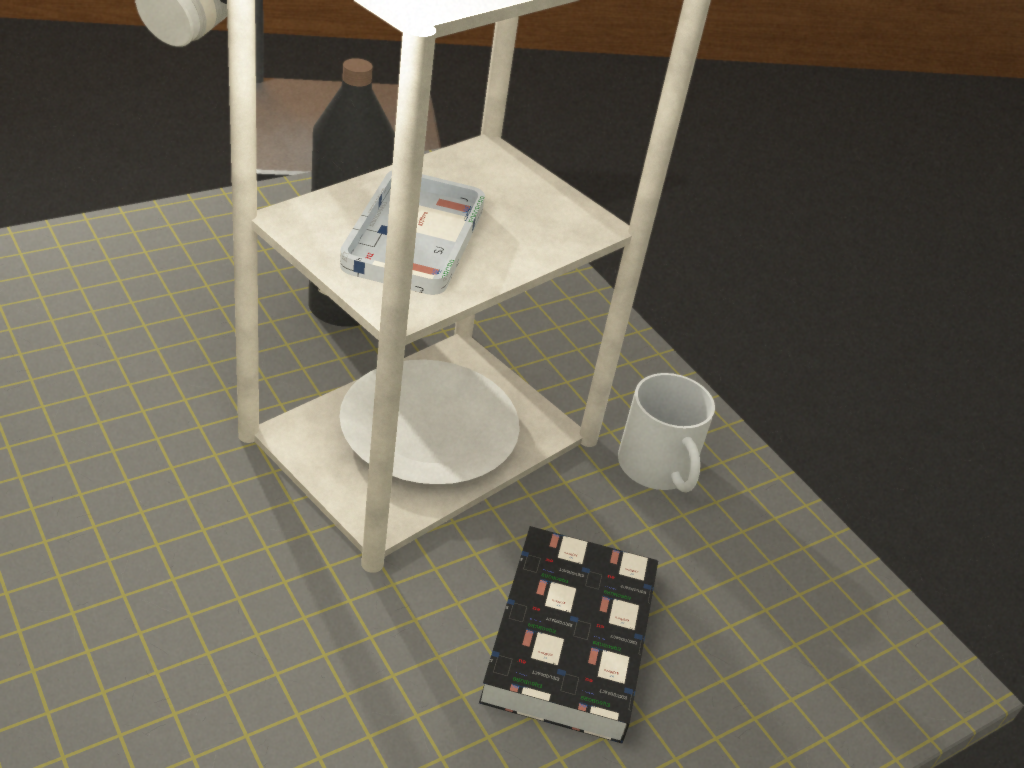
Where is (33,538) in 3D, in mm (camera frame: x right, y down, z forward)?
(-444, 143, 1084)

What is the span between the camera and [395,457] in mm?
1200

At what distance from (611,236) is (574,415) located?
28.0cm

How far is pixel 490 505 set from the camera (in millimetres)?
1192

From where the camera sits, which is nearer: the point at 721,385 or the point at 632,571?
the point at 632,571

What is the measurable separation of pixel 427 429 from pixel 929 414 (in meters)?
2.00

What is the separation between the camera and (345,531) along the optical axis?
1133 mm

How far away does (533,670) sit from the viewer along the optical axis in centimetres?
101.2

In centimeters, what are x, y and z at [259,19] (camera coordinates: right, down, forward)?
(-57.2, -82.5, 264.6)

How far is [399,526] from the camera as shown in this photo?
114.3 centimetres

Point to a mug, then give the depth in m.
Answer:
(661, 443), 1.200 m

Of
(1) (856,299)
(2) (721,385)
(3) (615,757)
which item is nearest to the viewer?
(3) (615,757)

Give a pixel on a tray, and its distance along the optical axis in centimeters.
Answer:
(435, 233), 105.2 centimeters

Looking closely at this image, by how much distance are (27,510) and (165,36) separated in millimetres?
506

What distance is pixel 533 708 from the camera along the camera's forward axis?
100.6cm

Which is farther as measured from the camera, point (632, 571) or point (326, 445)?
point (326, 445)

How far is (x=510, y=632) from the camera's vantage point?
103.9 cm

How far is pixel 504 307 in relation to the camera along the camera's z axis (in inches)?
56.81

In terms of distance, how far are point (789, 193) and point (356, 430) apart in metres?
2.69
